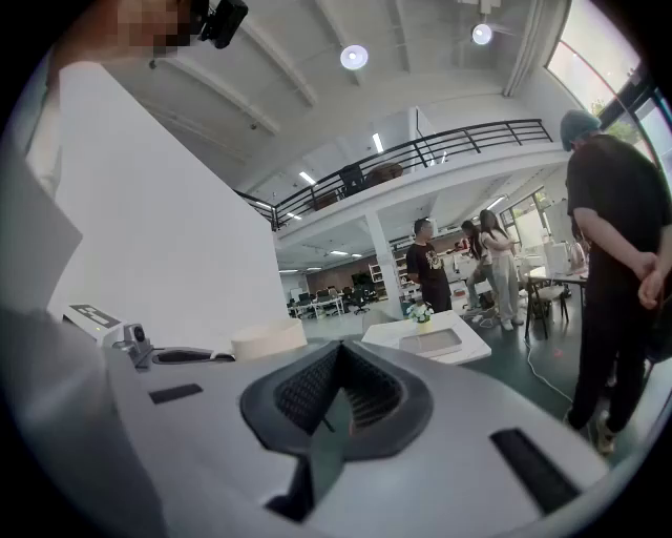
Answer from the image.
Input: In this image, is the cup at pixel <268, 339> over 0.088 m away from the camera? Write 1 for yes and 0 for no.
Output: 1
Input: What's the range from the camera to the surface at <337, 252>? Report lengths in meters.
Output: About 6.12 m from the camera.
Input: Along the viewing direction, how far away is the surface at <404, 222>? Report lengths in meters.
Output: Estimated at 4.83 m.
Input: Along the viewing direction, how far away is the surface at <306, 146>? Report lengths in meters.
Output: It's roughly 3.89 m from the lens.
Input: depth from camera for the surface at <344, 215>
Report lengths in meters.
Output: The depth is 3.31 m.
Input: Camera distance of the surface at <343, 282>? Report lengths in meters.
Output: The depth is 7.11 m.
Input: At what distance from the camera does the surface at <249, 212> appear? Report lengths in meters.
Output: The surface at <249, 212> sits about 1.51 m away.
